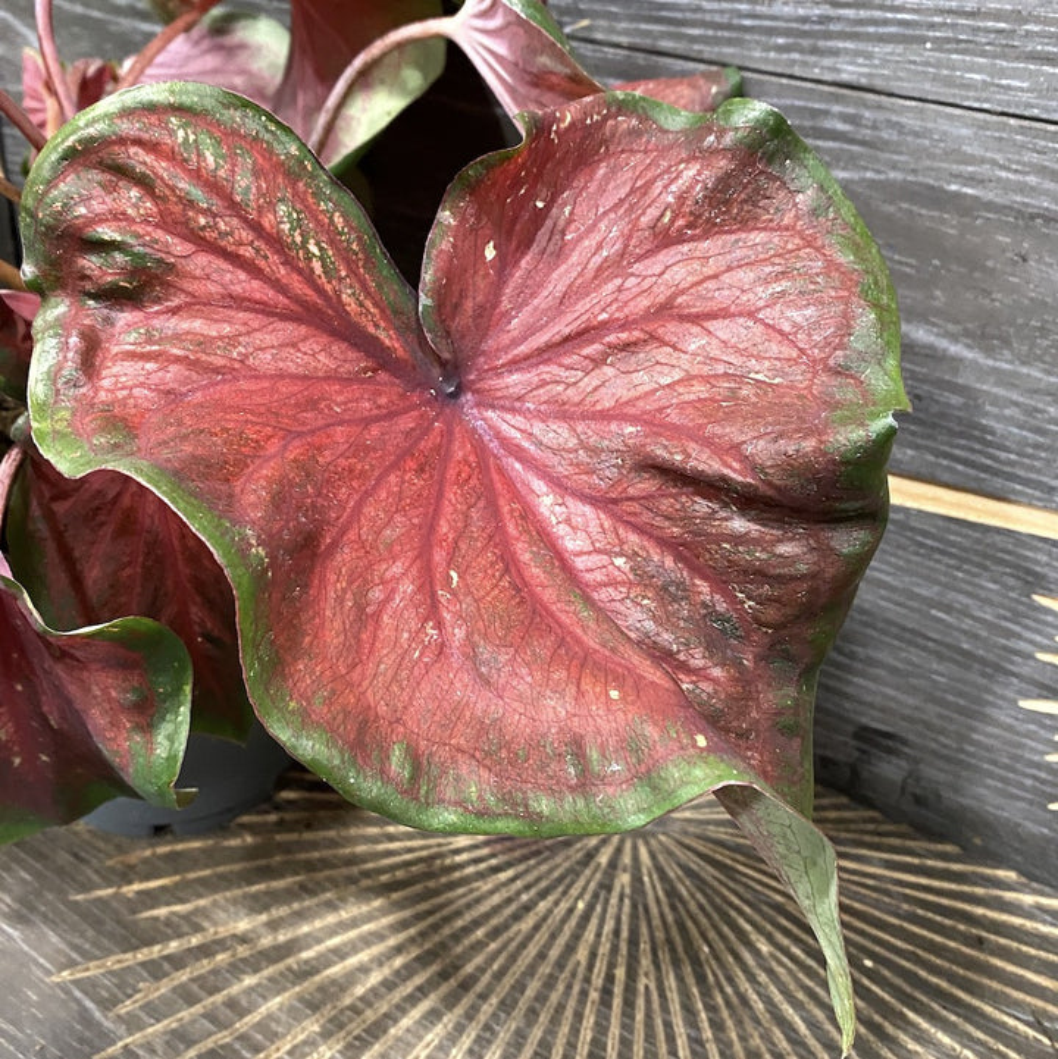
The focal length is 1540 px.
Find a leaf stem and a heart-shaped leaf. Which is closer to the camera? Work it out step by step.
Leaf stem: pixel (368, 63), depth: about 42.6 cm
Heart-shaped leaf: pixel (494, 445), depth: about 37.1 cm
Compare the depths: 37.1 < 42.6
Answer: heart-shaped leaf
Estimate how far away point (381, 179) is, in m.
0.534
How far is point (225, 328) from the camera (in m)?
0.352
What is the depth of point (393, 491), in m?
0.357
